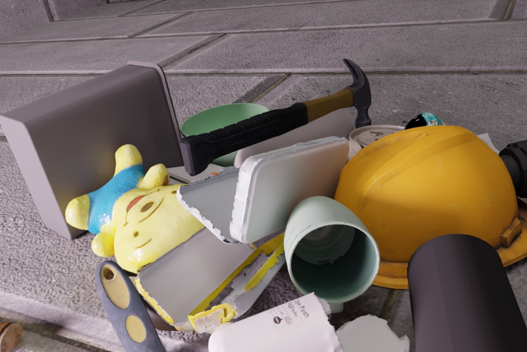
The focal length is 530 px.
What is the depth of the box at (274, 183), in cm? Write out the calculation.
Edges: (187, 210), (347, 140)
True size ≈ 20.2 cm
Size in the image = sqrt((347 - 187)^2 + (210 - 140)^2) = 175 px
Distance from the camera = focal length * true size / size in the image = 530 * 20.2 / 175 = 61.2 cm
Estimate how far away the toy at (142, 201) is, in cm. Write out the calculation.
Edges: (117, 149), (194, 234)
True size ≈ 14.8 cm
Size in the image = sqrt((194 - 117)^2 + (234 - 149)^2) = 115 px
Distance from the camera = focal length * true size / size in the image = 530 * 14.8 / 115 = 68.2 cm
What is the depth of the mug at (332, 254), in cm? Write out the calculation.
Edges: (290, 215), (366, 290)
True size ≈ 10.7 cm
Size in the image = sqrt((366 - 290)^2 + (290 - 215)^2) = 107 px
Distance from the camera = focal length * true size / size in the image = 530 * 10.7 / 107 = 53.0 cm
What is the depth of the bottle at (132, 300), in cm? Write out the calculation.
Edges: (95, 273), (218, 335)
True size ≈ 14.1 cm
Size in the image = sqrt((218 - 95)^2 + (335 - 273)^2) = 138 px
Distance from the camera = focal length * true size / size in the image = 530 * 14.1 / 138 = 54.2 cm
